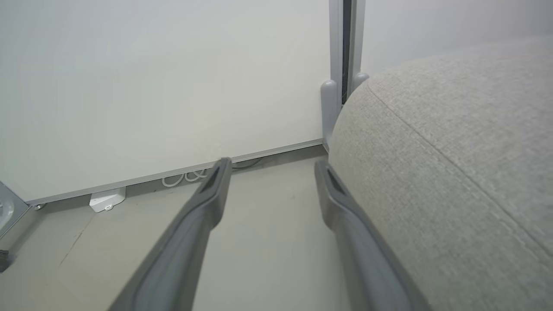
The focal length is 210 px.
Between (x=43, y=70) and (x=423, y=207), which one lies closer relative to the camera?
(x=423, y=207)

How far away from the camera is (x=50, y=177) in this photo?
0.567m

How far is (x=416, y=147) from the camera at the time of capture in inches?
5.96

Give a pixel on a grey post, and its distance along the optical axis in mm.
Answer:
[336,52], 484 mm

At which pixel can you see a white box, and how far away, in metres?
(107, 199), 0.636 metres

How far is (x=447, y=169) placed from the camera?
5.00 inches

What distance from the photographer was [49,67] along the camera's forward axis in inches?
16.21

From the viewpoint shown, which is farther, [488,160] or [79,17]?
[79,17]

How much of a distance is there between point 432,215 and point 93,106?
0.639 metres

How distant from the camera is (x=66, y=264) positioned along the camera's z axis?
503 mm

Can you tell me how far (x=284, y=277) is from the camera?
40.7cm

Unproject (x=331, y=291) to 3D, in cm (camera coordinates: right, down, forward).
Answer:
(10.1, 24.7, 37.4)

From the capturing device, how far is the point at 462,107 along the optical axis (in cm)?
14.7

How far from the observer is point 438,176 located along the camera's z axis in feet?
0.425

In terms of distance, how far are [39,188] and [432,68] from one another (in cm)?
94.9

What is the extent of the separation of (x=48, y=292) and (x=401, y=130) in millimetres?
763

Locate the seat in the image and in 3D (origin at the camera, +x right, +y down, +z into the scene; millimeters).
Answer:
[453,151], at (112, -1, 129)

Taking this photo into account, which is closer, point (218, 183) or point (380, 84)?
point (218, 183)

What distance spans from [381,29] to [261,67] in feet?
0.933

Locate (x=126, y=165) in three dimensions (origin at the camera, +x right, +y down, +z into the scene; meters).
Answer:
(-0.414, 0.032, 0.581)
